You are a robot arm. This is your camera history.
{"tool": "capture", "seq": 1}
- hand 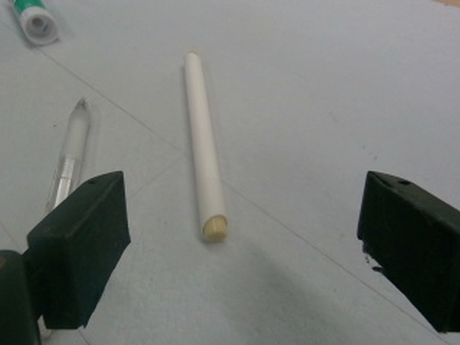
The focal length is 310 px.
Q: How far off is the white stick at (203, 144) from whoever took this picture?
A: 175 mm
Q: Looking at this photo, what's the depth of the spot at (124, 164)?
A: 173 mm
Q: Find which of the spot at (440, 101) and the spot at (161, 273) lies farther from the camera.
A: The spot at (440, 101)
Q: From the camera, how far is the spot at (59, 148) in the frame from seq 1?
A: 180 mm
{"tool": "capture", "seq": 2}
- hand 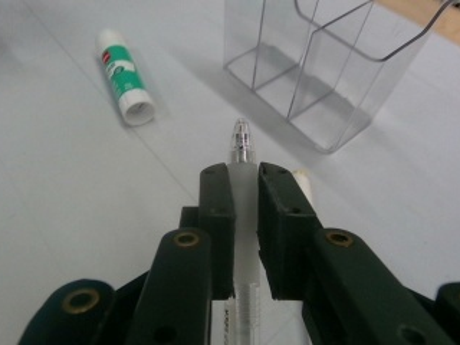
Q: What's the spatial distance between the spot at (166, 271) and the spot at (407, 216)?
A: 204 mm
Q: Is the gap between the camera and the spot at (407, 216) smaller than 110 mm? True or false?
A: False
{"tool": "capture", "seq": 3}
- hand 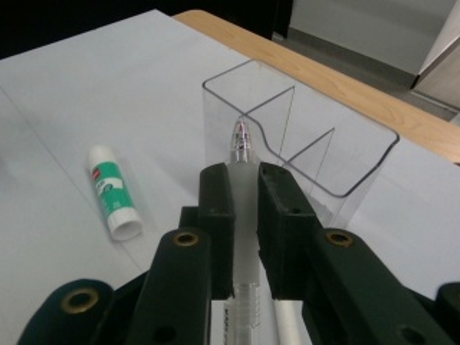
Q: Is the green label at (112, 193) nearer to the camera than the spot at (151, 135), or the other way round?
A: The green label at (112, 193)
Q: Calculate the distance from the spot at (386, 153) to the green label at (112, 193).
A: 204 mm
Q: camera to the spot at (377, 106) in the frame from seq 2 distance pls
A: 228 mm
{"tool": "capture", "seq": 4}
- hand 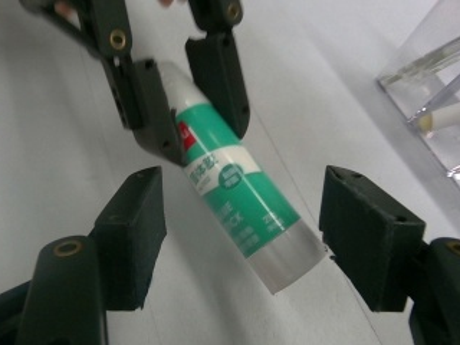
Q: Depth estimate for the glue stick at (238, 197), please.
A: 106 mm
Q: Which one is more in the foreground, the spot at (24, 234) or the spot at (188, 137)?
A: The spot at (188, 137)
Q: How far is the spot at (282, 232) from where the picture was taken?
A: 103 mm
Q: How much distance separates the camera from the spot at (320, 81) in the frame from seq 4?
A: 222 mm
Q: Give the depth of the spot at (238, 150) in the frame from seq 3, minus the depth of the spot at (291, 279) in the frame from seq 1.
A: -43 mm
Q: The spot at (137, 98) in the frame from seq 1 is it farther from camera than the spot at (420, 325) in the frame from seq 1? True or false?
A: True
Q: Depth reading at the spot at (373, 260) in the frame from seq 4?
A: 75 mm
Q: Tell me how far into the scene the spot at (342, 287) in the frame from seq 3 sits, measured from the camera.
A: 56 mm
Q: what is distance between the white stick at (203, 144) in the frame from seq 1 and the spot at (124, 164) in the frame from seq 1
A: 46 mm
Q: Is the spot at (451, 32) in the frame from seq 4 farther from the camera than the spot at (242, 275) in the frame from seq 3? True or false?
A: True
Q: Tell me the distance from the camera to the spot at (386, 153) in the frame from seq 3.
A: 196 mm
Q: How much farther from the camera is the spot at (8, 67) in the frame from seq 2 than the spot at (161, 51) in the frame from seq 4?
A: 68 mm
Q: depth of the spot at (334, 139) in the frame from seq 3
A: 239 mm
